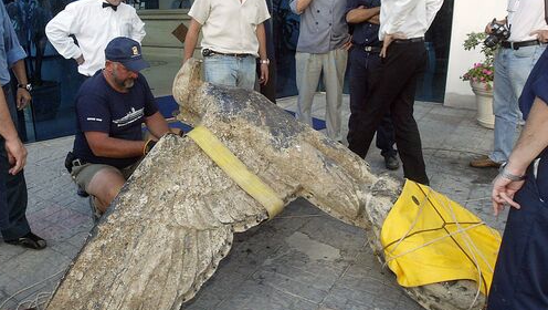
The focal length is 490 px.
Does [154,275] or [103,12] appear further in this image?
[103,12]

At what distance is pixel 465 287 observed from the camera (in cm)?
227

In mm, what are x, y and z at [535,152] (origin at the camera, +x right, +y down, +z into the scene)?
(859, -9, 1608)

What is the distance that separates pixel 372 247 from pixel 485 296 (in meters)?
0.59

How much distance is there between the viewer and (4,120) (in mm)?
2253

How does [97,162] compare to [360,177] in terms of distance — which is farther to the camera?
[97,162]

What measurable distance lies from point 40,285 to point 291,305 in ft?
4.81

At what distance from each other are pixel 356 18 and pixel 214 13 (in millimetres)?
1200

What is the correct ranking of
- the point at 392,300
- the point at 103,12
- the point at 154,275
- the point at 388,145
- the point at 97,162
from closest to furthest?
1. the point at 154,275
2. the point at 392,300
3. the point at 97,162
4. the point at 103,12
5. the point at 388,145

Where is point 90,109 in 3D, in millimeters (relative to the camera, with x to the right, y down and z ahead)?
(-1117, -278, 2997)

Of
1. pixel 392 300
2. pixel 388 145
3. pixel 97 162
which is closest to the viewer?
pixel 392 300

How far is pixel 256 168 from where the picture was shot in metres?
2.55

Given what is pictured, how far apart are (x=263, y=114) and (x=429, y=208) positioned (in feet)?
3.34

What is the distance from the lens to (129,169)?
128 inches

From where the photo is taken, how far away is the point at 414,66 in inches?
144

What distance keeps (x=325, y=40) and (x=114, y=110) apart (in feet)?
7.49

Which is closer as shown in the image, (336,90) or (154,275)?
(154,275)

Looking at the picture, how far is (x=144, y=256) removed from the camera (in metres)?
2.07

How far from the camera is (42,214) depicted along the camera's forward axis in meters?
3.75

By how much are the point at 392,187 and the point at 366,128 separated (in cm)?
133

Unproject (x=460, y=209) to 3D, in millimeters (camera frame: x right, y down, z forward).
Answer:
(1040, 306, 2732)

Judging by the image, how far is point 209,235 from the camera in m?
2.21

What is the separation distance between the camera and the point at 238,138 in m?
2.58
